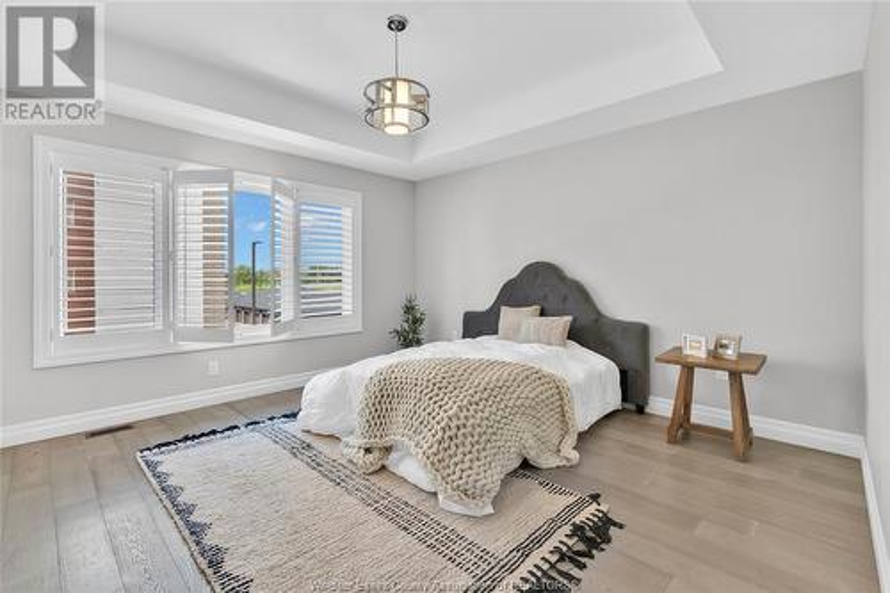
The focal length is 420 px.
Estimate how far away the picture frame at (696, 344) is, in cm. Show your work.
Opposite edges: (681, 346), (707, 346)
True size ~ 18.4 cm
Size in the image = 707 - 681 = 26 px
Distance from the camera = focal length * true size / size in the image = 420 * 18.4 / 26 = 297.2 cm
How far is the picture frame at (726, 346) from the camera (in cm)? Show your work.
Opposite edges: (713, 346), (740, 346)
True size ~ 18.3 cm
Size in the image = 740 - 713 = 27 px
Distance from the camera = focal length * true size / size in the image = 420 * 18.3 / 27 = 284.7 cm
